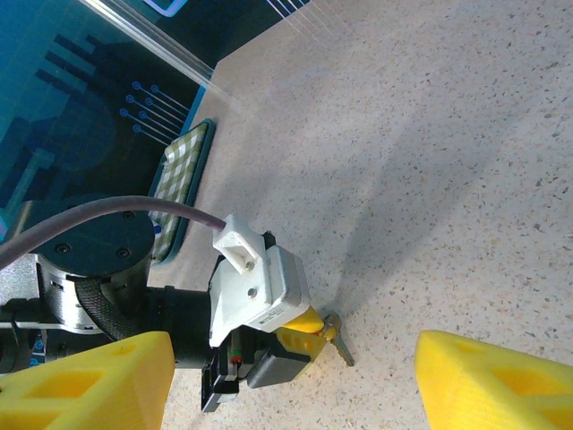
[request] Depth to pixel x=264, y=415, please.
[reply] ~12.8 inches
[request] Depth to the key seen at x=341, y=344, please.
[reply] ~11.5 inches
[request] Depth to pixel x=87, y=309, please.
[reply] ~7.2 inches
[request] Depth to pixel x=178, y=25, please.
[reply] ~30.9 inches
